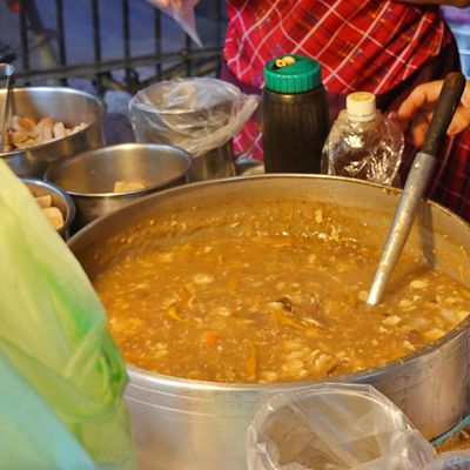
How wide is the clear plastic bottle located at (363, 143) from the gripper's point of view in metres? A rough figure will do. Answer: 0.1 metres
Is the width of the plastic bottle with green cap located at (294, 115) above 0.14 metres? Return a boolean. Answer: false
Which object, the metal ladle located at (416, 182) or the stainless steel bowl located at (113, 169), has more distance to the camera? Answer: the stainless steel bowl
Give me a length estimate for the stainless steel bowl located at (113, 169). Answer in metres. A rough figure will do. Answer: 0.2 metres
